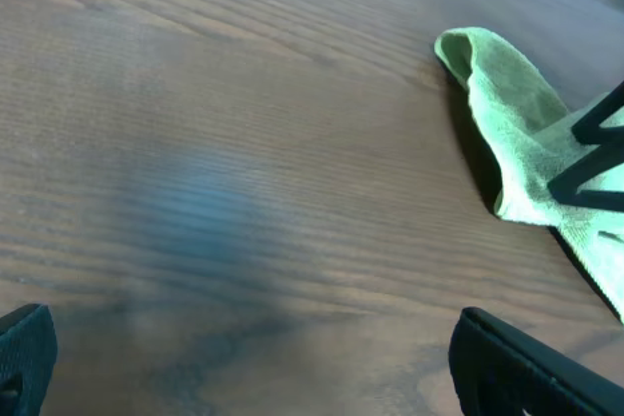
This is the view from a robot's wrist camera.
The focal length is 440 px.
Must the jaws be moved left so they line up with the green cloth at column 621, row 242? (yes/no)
no
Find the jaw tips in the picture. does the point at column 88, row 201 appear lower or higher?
higher
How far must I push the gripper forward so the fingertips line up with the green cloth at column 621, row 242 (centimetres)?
19cm
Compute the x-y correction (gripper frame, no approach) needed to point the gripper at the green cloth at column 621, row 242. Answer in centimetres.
28cm to the right, 11cm down
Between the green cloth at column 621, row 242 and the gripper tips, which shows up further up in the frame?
the green cloth at column 621, row 242
